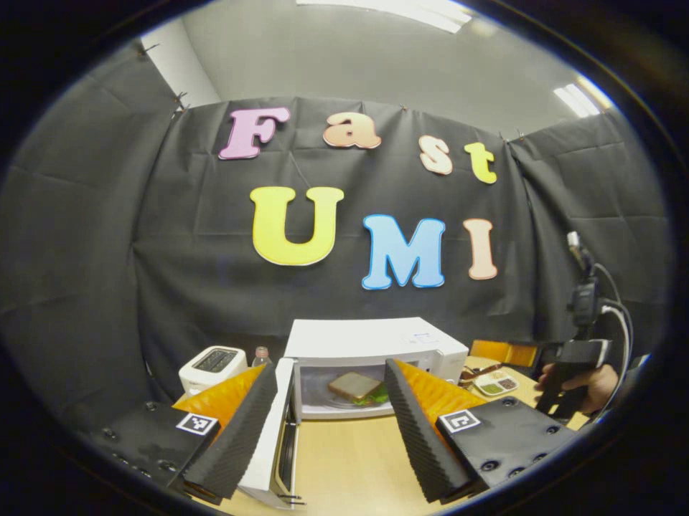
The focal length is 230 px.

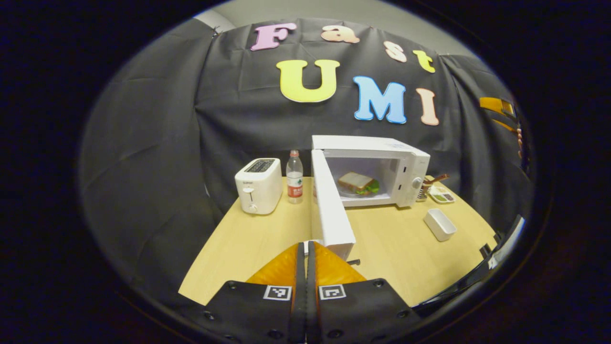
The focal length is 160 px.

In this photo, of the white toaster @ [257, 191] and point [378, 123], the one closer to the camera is the white toaster @ [257, 191].
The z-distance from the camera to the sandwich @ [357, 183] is 61.2 centimetres.
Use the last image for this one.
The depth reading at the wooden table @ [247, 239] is 41.2 centimetres.
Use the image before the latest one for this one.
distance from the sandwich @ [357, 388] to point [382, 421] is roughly 14.5 centimetres
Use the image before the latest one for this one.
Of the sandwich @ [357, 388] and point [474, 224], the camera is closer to the sandwich @ [357, 388].
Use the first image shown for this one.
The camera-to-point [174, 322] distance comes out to 65.0 centimetres.
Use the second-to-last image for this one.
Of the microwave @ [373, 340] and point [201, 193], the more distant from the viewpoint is point [201, 193].
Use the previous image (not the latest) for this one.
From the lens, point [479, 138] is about 103.3 centimetres away.
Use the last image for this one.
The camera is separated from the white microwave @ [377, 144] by 53.4 centimetres.
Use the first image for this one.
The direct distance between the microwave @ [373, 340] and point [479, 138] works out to 138.6 centimetres.
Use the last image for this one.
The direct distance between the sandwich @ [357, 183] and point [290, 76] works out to 70.2 centimetres.
